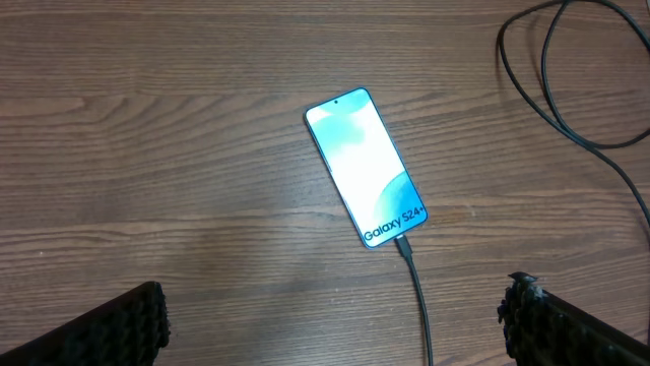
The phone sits 26.0 cm from the gripper's fingertips.
